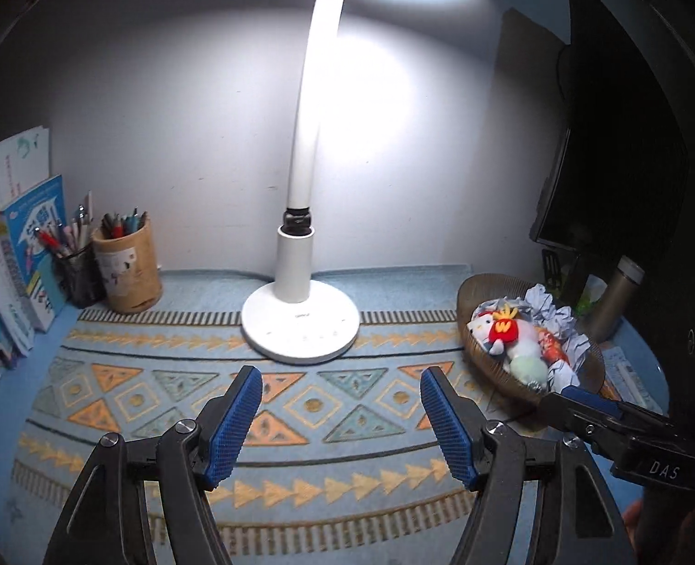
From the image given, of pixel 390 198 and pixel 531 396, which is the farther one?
pixel 390 198

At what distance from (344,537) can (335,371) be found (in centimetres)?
18.7

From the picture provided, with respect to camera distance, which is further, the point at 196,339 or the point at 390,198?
the point at 390,198

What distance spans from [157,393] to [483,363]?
364 millimetres

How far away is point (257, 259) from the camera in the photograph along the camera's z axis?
1.391 ft

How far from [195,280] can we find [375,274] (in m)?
0.299

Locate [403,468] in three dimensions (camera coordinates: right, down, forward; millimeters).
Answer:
(55, 176, 225)

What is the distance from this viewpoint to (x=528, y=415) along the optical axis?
0.936ft

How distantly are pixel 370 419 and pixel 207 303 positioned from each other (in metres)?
0.275

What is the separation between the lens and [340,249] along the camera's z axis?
443 millimetres

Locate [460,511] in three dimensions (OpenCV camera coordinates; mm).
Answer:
(109, 212, 184)

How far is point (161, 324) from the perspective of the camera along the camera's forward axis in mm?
322

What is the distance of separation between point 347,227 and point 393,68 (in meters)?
0.251

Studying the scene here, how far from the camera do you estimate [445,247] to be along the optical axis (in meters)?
0.477

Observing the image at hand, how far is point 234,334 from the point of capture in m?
0.338

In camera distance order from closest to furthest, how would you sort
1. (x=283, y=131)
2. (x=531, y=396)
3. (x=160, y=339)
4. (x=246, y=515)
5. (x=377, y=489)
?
(x=246, y=515) < (x=377, y=489) < (x=531, y=396) < (x=160, y=339) < (x=283, y=131)

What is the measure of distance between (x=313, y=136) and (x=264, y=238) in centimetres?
18.3

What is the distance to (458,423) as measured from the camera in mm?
77

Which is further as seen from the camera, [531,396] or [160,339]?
[160,339]

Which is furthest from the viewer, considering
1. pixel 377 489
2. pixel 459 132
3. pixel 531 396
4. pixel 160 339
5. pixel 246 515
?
pixel 459 132

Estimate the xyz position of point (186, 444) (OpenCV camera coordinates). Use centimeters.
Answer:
(-4.5, 4.5, 6.1)

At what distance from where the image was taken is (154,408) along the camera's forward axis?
223mm

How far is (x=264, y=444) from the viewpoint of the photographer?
22.6 centimetres
